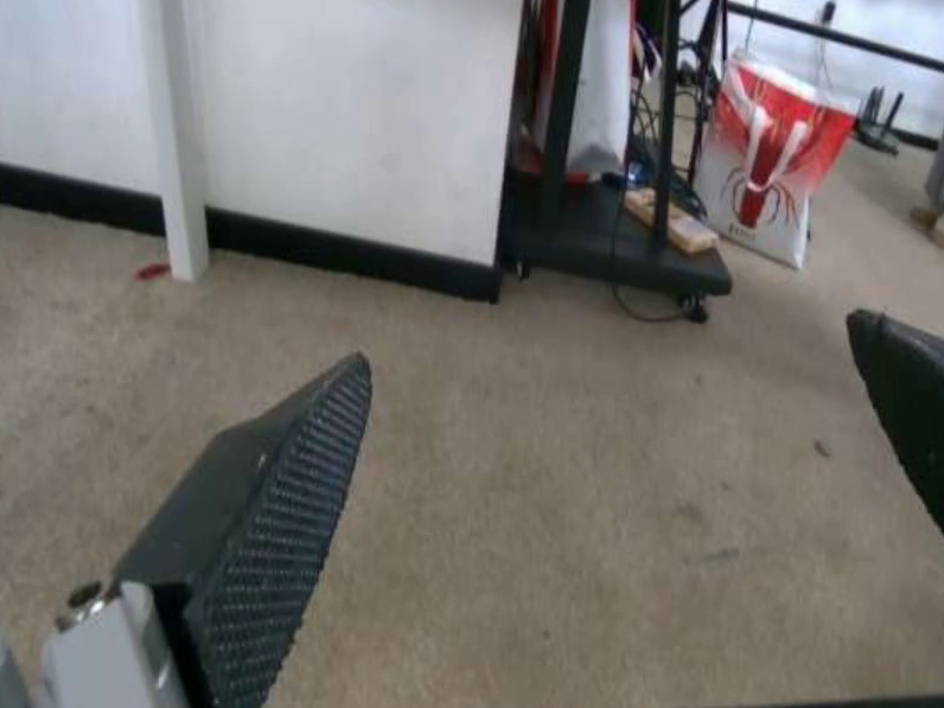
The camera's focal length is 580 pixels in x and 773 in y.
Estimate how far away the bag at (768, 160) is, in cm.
121.7
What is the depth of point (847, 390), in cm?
96.4
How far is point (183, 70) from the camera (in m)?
0.71
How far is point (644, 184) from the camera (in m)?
1.22
